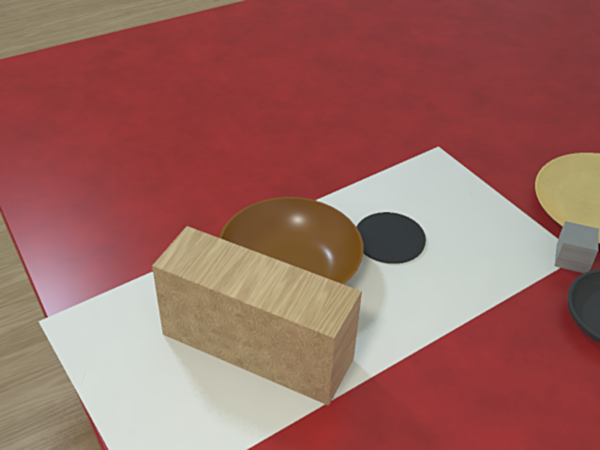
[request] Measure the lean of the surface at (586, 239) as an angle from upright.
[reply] 90°.
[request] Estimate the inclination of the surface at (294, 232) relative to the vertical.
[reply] 60°.
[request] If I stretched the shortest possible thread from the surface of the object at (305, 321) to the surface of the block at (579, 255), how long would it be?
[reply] 0.30m.
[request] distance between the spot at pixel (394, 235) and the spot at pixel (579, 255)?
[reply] 0.23m.
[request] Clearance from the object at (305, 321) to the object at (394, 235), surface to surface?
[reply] 0.15m.
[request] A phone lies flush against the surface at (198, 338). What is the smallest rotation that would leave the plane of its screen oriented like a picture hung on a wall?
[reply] 0°.
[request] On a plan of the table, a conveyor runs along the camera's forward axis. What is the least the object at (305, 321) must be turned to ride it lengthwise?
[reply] 65°.
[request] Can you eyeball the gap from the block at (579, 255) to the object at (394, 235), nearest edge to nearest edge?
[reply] 0.16m.
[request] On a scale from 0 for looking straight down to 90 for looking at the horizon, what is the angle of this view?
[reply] 47°.
